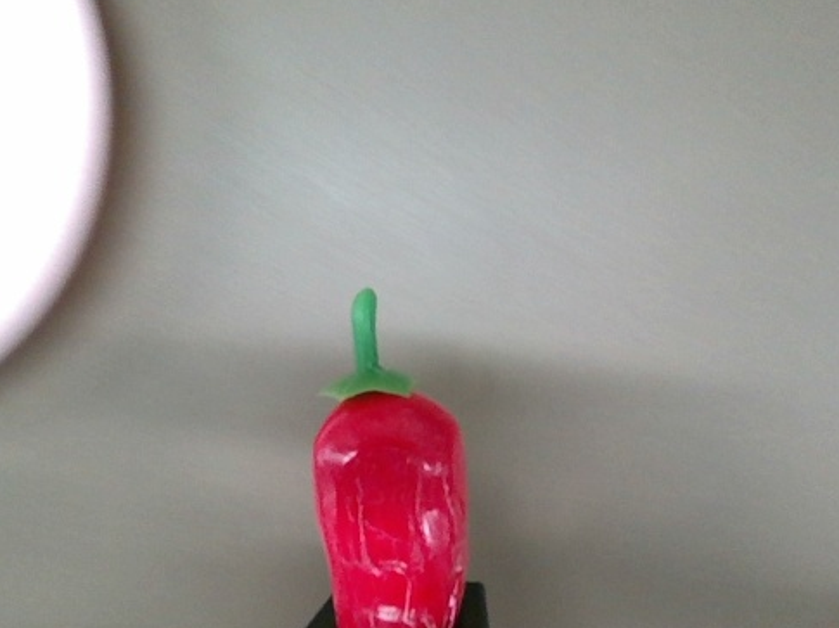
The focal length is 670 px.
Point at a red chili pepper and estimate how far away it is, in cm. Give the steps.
Location: (393, 531)
Edge pixels: (320, 531), (467, 531)
Size in the image = 467 - 320 = 147 px
True size ≈ 2.9 cm
Distance from the camera = focal length * true size / size in the image = 670 * 2.9 / 147 = 13.2 cm
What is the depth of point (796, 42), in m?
0.217
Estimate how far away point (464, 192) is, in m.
0.220
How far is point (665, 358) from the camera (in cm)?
22.6
